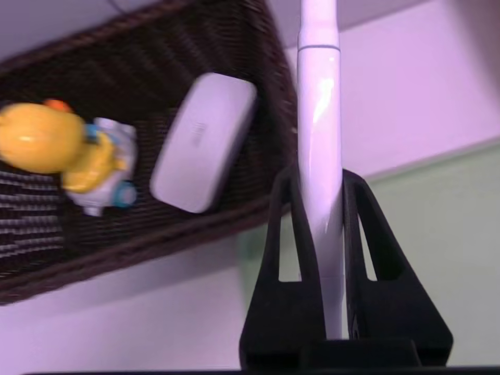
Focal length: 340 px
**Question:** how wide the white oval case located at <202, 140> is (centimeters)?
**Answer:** approximately 6.8cm

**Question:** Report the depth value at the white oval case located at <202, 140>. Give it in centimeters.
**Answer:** approximately 30.0cm

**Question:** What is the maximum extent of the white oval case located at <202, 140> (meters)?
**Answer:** approximately 0.129m

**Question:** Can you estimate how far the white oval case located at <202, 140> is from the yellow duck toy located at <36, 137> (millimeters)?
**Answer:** approximately 120mm

